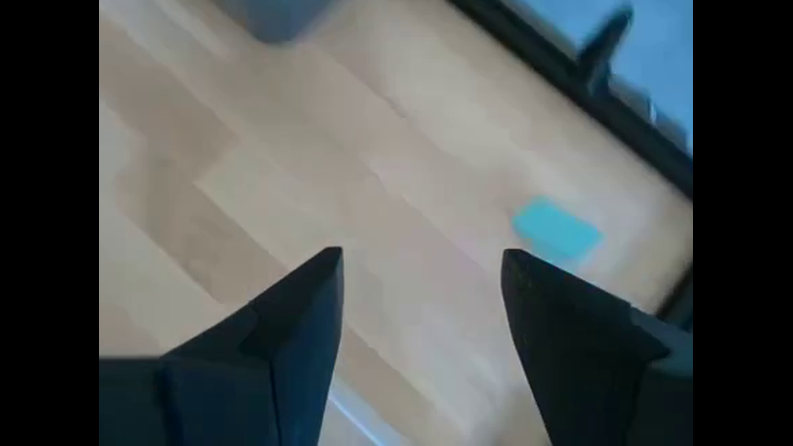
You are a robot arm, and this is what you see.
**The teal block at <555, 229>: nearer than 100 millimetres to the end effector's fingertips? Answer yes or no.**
No

